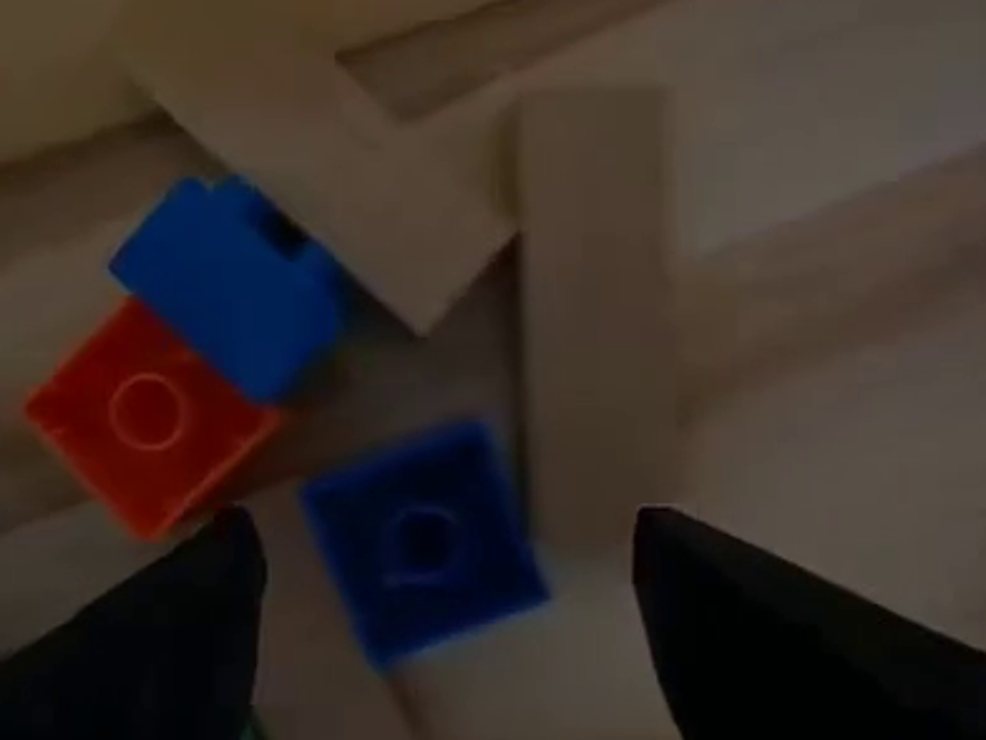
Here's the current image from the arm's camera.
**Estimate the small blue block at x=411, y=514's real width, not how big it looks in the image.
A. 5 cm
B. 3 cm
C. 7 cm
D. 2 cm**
B. 3 cm

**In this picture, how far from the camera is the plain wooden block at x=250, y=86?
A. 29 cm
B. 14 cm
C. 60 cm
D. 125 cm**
B. 14 cm

